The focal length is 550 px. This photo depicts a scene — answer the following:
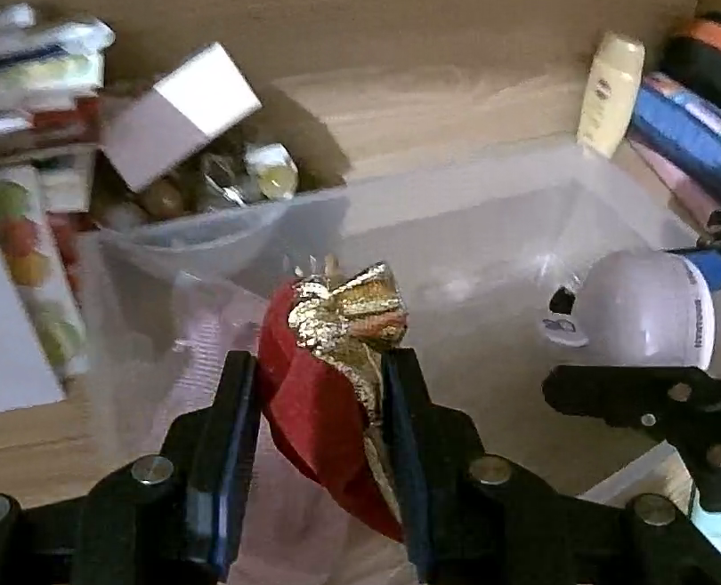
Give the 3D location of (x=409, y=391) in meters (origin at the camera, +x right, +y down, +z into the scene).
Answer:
(0.009, 0.019, 0.104)

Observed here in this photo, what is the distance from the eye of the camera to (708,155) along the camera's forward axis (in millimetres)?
325

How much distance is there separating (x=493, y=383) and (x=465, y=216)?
0.083 m

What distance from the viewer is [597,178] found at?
26.9cm

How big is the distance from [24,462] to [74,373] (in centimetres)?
5.2

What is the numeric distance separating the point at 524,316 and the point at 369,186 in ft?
0.379

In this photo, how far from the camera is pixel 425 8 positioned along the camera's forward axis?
307 mm

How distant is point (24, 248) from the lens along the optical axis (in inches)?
7.44

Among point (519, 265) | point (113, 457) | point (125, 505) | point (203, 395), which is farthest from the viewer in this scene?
point (519, 265)

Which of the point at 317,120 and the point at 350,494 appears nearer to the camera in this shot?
the point at 350,494

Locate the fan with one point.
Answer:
(635,308)

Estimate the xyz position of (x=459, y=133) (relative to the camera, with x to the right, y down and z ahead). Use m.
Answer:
(0.074, -0.115, 0.384)

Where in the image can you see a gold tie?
(328,392)

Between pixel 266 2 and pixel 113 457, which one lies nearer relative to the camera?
pixel 113 457

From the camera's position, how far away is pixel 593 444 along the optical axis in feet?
0.746

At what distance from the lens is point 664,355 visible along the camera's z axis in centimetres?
15.1

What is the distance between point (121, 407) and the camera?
0.151 meters

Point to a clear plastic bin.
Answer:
[502,206]

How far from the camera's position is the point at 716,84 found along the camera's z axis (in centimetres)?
33.9

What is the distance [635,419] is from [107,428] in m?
0.149
